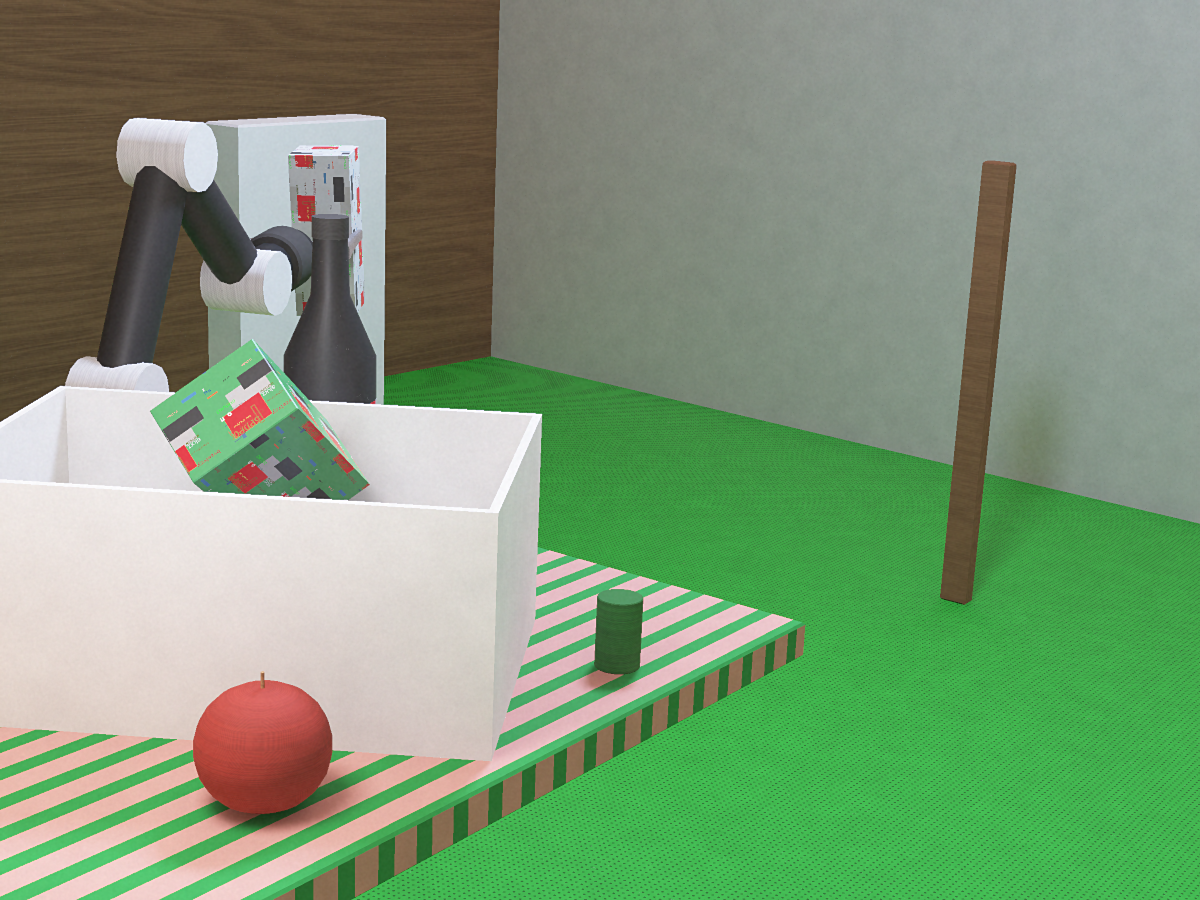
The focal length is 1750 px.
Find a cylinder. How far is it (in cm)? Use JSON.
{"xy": [618, 631], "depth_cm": 128.3}
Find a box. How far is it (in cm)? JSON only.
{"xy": [256, 433], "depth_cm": 117.4}
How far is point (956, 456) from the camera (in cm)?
337.3
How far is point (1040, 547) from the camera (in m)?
3.805
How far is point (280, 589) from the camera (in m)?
1.122
